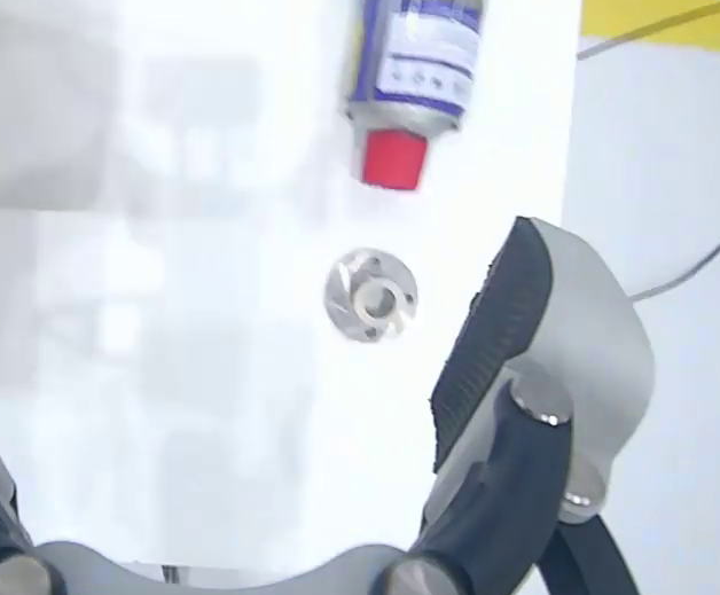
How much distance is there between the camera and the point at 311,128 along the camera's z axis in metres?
0.329

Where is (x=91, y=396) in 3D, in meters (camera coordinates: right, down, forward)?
(-0.164, 0.065, 0.332)

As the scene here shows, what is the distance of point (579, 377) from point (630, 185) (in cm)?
105.9

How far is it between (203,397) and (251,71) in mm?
200

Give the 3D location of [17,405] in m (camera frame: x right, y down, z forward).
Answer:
(-0.208, 0.072, 0.324)

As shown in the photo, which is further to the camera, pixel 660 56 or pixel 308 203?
pixel 660 56

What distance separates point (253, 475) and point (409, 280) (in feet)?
0.500

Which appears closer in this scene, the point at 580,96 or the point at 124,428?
the point at 124,428

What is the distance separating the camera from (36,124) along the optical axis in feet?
0.968

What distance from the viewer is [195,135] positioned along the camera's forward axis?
12.43 inches

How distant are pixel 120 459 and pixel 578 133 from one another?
0.917 meters

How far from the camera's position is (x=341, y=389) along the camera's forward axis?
36.2 cm

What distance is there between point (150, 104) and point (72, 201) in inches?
2.96

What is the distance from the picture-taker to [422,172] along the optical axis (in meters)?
0.322

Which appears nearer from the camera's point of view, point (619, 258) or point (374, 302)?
point (374, 302)

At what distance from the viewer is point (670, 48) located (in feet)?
3.320

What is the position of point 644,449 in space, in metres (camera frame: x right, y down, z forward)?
(0.484, 0.264, 1.129)

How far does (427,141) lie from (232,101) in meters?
0.116

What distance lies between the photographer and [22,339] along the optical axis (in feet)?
1.039

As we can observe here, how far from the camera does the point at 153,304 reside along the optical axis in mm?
329

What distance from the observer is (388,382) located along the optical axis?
1.205 ft
